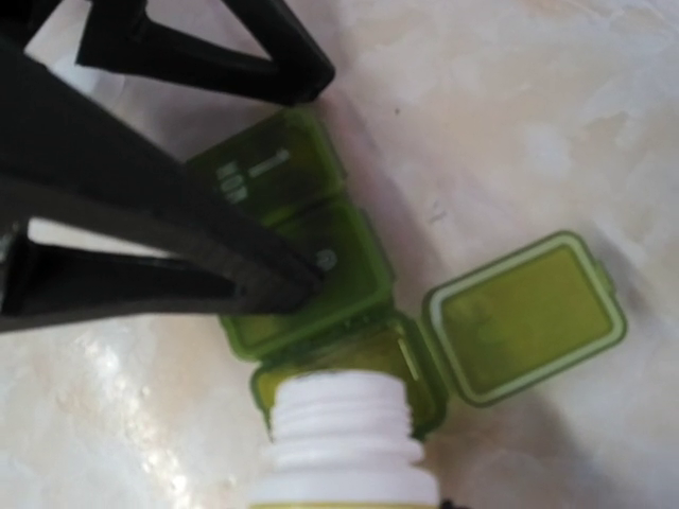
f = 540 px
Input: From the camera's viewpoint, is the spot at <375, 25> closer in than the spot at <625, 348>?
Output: No
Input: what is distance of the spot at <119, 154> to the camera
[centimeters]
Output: About 7.8 cm from the camera.
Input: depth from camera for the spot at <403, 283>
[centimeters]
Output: Depth: 14.3 cm.
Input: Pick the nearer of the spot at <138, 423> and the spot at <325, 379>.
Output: It's the spot at <325, 379>.
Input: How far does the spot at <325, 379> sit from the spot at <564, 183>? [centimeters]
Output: About 9.2 cm apart.
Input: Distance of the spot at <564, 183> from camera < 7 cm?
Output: No
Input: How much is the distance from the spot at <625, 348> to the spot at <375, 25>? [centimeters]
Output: About 12.5 cm, straight-line.
